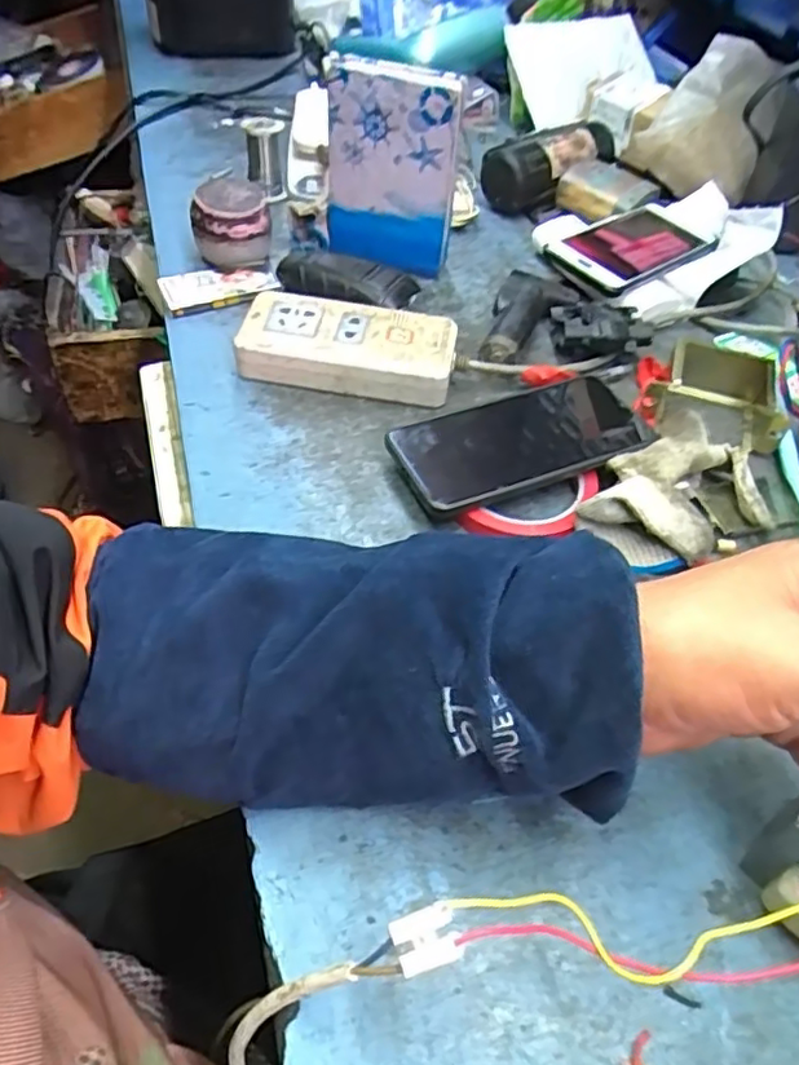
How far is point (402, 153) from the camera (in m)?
0.55
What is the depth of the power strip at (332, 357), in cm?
51.3
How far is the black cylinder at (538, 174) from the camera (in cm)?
70.8
